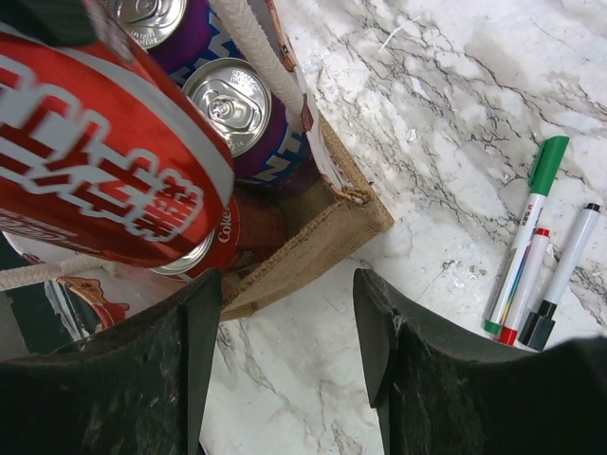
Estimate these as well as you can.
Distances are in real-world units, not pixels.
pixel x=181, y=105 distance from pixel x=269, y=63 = 1.2 inches
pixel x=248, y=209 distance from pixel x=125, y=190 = 4.7 inches
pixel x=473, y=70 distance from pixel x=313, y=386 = 10.5 inches
